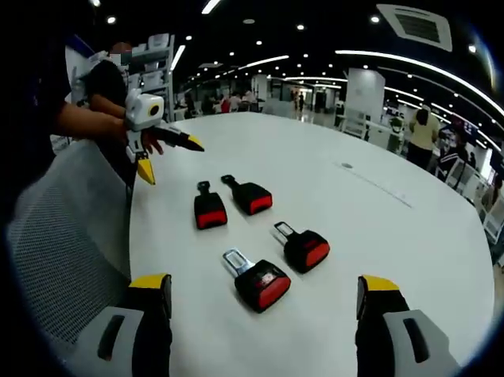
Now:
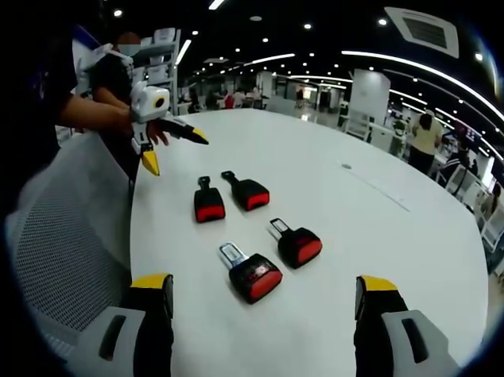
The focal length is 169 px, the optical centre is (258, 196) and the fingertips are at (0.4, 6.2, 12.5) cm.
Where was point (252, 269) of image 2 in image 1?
[259, 277]
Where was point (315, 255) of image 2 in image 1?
[323, 259]
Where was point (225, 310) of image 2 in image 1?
[231, 320]
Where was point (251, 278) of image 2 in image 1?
[258, 286]
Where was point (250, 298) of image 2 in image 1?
[258, 307]
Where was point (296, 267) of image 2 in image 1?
[304, 272]
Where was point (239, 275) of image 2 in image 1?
[246, 284]
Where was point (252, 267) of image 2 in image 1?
[258, 274]
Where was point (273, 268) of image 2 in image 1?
[280, 274]
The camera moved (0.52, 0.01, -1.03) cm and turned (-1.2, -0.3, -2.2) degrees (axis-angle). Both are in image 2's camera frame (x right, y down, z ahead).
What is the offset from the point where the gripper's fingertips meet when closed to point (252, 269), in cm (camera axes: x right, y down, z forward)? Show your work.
Match in image 1: (259, 277)
Lens distortion: small
With the camera's turn undone = (259, 277) rotated by (1.2, 0.3, 2.2) degrees = (257, 273)
Disparity in x = 257 - 252 = 5 px, too small to triangulate
Depth ~ 18.0 cm
Right of the camera ~ -0.7 cm
Down from the camera ~ 8.4 cm
Offset = (right, down, depth) - fingertips = (-0.7, 8.4, 18.0) - (0.4, 6.2, 12.5) = (-1.1, 2.2, 5.5) cm
If I closed now, would that point be between the fingertips? no
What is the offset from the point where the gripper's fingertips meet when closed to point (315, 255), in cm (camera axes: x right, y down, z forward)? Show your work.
Match in image 1: (323, 259)
Lens distortion: small
With the camera's turn undone = (323, 259) rotated by (1.2, 0.3, 2.2) degrees = (321, 258)
Disparity in x = 321 - 315 = 6 px, too small to triangulate
Depth ~ 22.2 cm
Right of the camera ~ 8.3 cm
Down from the camera ~ 8.6 cm
Offset = (right, down, depth) - fingertips = (8.3, 8.6, 22.2) - (0.4, 6.2, 12.5) = (7.9, 2.4, 9.7) cm
If I closed now, would that point be between the fingertips? no
